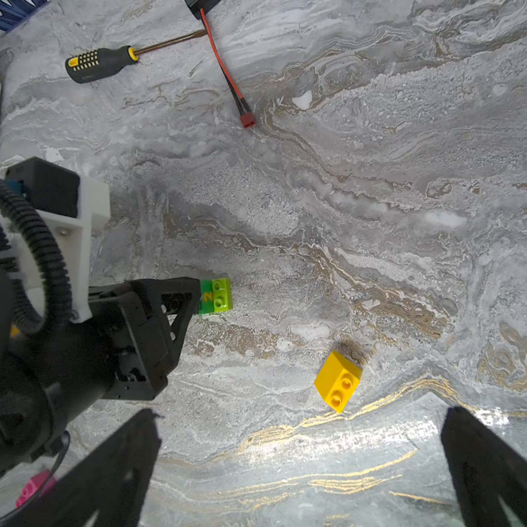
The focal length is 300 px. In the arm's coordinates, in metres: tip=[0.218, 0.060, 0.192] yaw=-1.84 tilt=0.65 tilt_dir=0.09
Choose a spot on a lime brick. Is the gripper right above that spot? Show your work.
Lime brick: pixel (221, 294)
Where the gripper would land: (359, 346)
Gap right in the image ≈ -0.138 m
Gap up in the image ≈ 0.045 m
Image right, in the arm's axes = (cos(yaw), sin(yaw)) = (cos(-1.84), sin(-1.84)) = (-0.266, -0.964)
Image up, in the arm's axes = (-sin(yaw), cos(yaw)) = (0.964, -0.266)
Move = gap right · image right + gap up · image up = -0.138 · (-0.266, -0.964) + 0.045 · (0.964, -0.266) = (0.080, 0.121) m
Target = tip + move = (0.218, 0.060) + (0.080, 0.121) = (0.298, 0.181) m
Length of the move = √(0.080² + 0.121²) = 0.145 m
Lined up (within 0.02 m)? 0.145 ≥ 0.02, so no
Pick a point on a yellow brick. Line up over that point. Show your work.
Yellow brick: pixel (338, 379)
Where the gripper would land: (359, 346)
Gap right in the image ≈ -0.016 m
Gap up in the image ≈ -0.022 m
Image right, in the arm's axes = (cos(yaw), sin(yaw)) = (cos(-1.84), sin(-1.84)) = (-0.266, -0.964)
Image up, in the arm's axes = (-sin(yaw), cos(yaw)) = (0.964, -0.266)
Move = gap right · image right + gap up · image up = -0.016 · (-0.266, -0.964) + (-0.022) · (0.964, -0.266) = (-0.017, 0.021) m
Target = tip + move = (0.218, 0.060) + (-0.017, 0.021) = (0.201, 0.081) m
Length of the move = √((-0.017)² + 0.021²) = 0.027 m
Lined up to begin with (within 0.02 m)? 0.027 ≥ 0.02, so no
